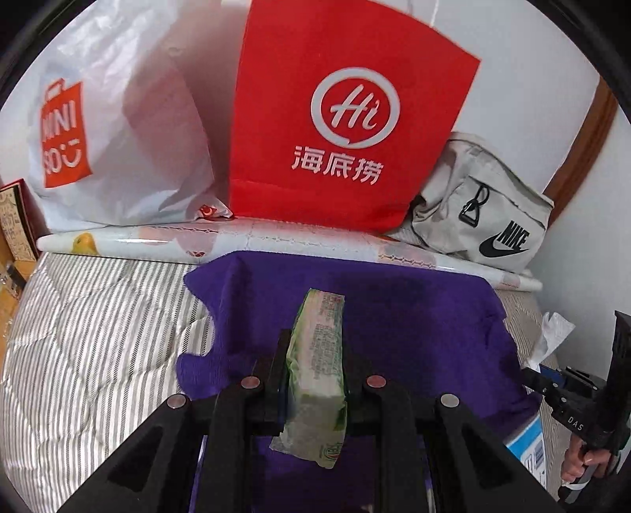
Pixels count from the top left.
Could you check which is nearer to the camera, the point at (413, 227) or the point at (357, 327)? The point at (357, 327).
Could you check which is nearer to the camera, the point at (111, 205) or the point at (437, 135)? The point at (111, 205).
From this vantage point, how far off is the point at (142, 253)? 197 millimeters.
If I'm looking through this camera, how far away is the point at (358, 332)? 222 millimeters.
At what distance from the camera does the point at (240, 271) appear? 195 millimeters.
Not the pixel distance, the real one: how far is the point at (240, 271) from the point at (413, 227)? 271 millimeters.
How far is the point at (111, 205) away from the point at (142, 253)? 61 millimeters.
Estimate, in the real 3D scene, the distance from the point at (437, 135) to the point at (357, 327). 220 millimeters.
